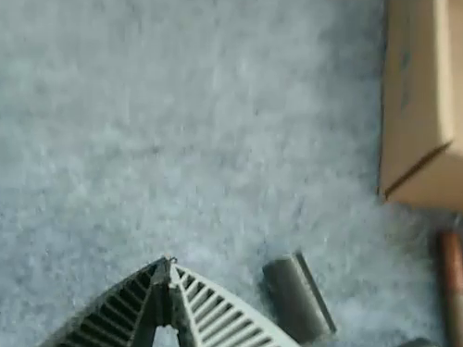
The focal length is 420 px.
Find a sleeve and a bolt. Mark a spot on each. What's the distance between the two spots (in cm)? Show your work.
Sleeve: at (298, 297), depth ≈ 16.0 cm
Bolt: at (456, 319), depth ≈ 16.3 cm
Offset in the image plane ≈ 6.3 cm
Depth offset = 16.3 - 16.0 = 0.3 cm
Distance = sqrt(offset in the image plane^2 + depth offset^2) = sqrt(6.3^2 + 0.3^2) = 6.3 cm
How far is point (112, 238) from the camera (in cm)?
18.6
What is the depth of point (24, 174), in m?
0.200
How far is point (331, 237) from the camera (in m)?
0.185
